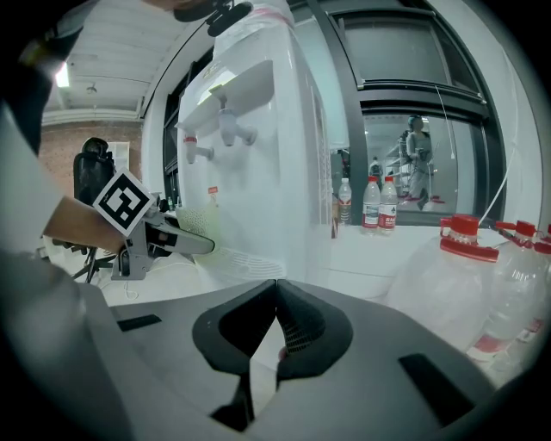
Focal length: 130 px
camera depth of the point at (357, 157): 529 millimetres
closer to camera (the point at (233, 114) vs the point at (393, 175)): the point at (233, 114)
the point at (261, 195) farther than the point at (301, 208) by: 47 millimetres
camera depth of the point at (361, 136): 496 millimetres
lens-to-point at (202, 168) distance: 249 millimetres
